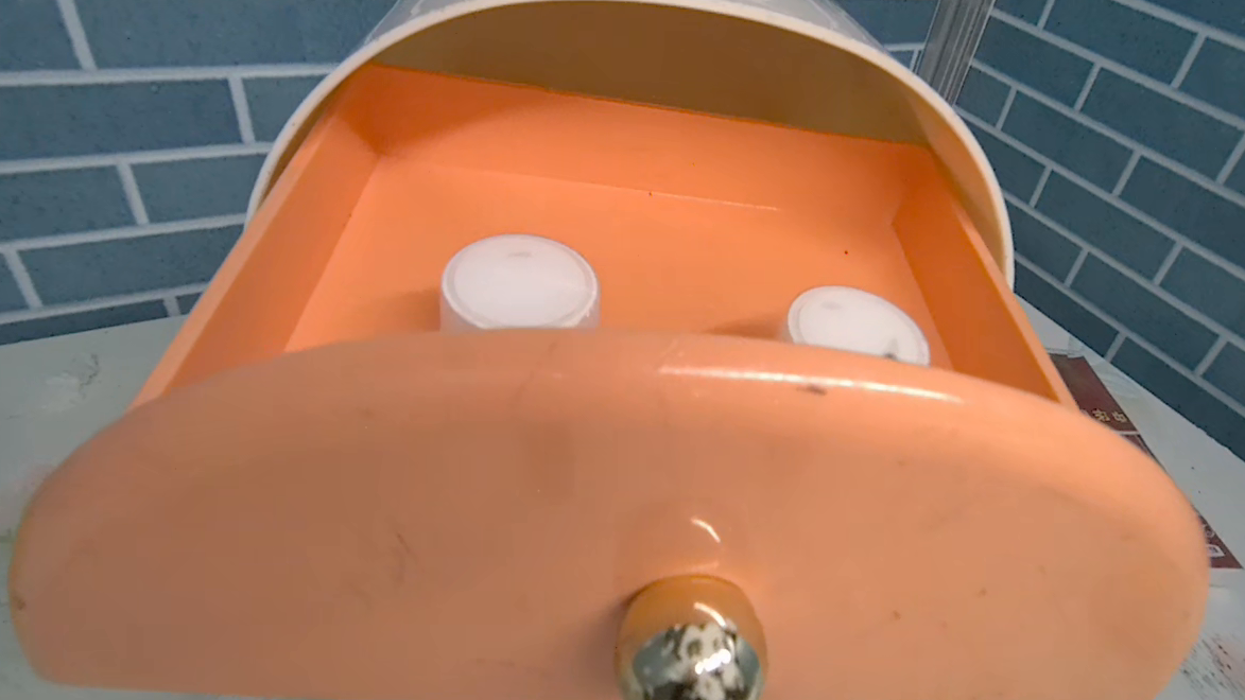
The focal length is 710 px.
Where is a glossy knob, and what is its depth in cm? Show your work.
Pixel: (689, 643)
Edges: (616, 665), (763, 653)
Size in the image = sqrt((763 - 616)^2 + (665 - 653)^2) = 147 px
Actual size: about 2.1 cm
Depth = focal length * actual size / size in the image = 710 * 2.1 / 147 = 10.1 cm
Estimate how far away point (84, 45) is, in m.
0.355
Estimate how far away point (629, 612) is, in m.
0.105
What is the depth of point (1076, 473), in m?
0.097
